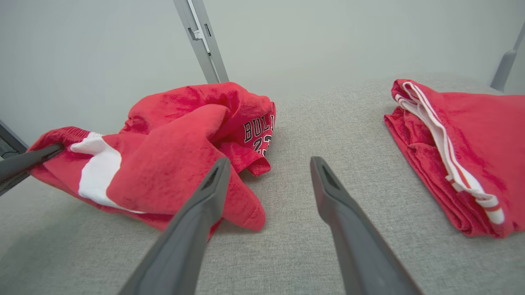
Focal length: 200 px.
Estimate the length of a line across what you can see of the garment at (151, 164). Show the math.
Physical span ~ 14.2 cm
Endpoints: (151, 225), (152, 95)
Span in pixels = sqrt((152 - 151)**2 + (225 - 95)**2) = 130 px
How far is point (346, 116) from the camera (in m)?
0.293
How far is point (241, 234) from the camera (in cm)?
18.7
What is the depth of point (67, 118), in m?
0.829
